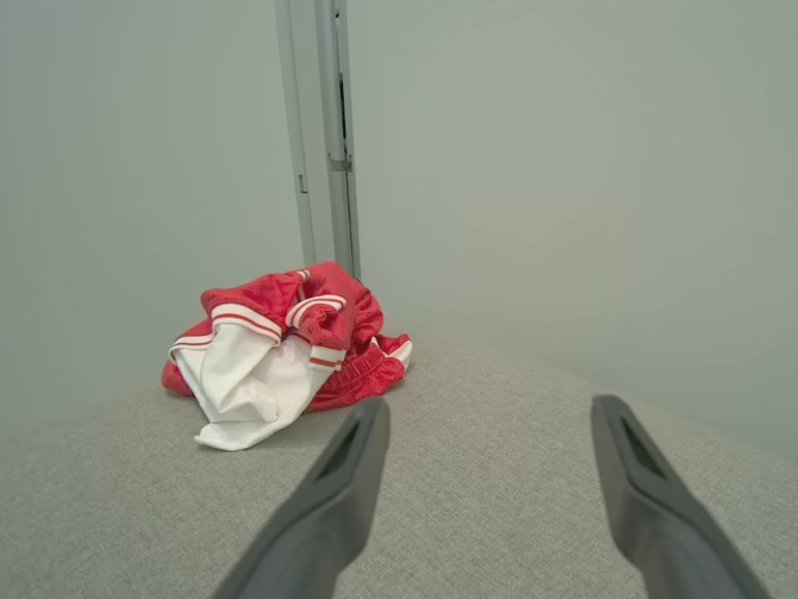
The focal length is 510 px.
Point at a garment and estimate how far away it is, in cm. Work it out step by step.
Location: (285, 354)
Opposite edges: (174, 390), (379, 307)
Size in the image = sqrt((379 - 174)^2 + (390 - 307)^2) = 221 px
Real size: about 19.2 cm
Distance = focal length * real size / size in the image = 510 * 19.2 / 221 = 44.3 cm
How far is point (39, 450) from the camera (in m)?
0.38
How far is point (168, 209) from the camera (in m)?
0.92
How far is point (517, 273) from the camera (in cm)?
89.4
